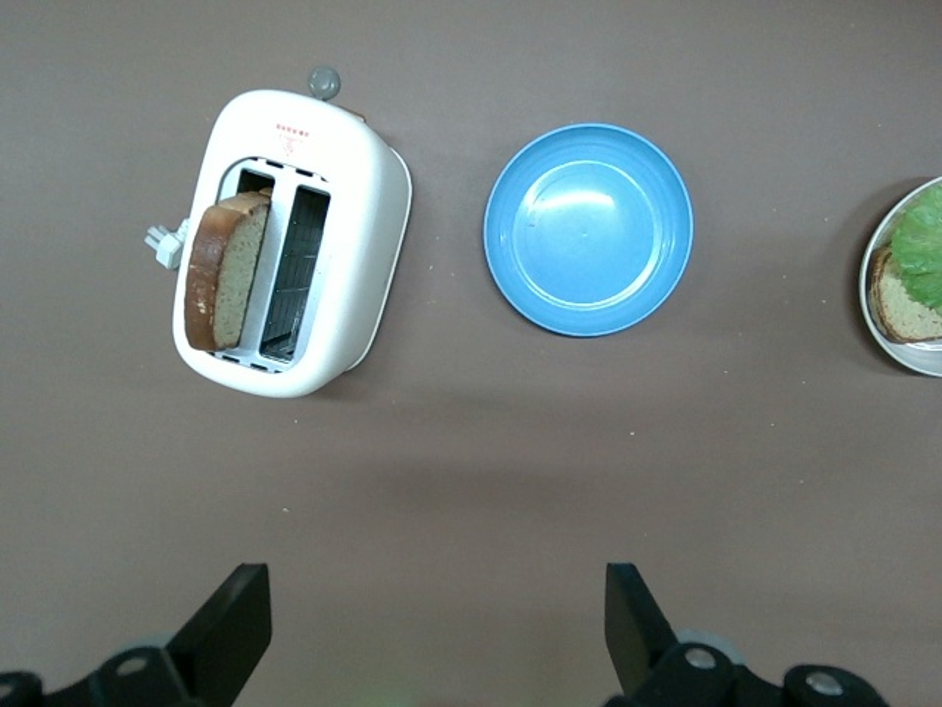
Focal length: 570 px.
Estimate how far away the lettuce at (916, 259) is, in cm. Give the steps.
Real size ≈ 9.5 cm
Edges: (916, 199), (916, 299)
Size in pixels = 299 − 199 = 100 px
Distance = focal length × real size / size in pixels = 570 × 9.5 / 100 = 54.1 cm
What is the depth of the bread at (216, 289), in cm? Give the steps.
Real size ≈ 10.5 cm
Edges: (203, 349), (238, 195)
Size in pixels = √((238 − 203)² + (349 − 195)²) = 158 px
Distance = focal length × real size / size in pixels = 570 × 10.5 / 158 = 37.9 cm
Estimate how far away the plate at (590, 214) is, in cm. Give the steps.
Real size ≈ 19.9 cm
Edges: (588, 124), (588, 336)
Size in pixels = 336 − 124 = 212 px
Distance = focal length × real size / size in pixels = 570 × 19.9 / 212 = 53.5 cm
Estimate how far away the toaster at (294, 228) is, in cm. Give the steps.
Real size ≈ 21.7 cm
Edges: (254, 394), (326, 103)
Size in pixels = √((326 − 254)² + (394 − 103)²) = 300 px
Distance = focal length × real size / size in pixels = 570 × 21.7 / 300 = 41.2 cm
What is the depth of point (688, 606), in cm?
62.9
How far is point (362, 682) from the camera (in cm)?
65.2
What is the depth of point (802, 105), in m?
0.542
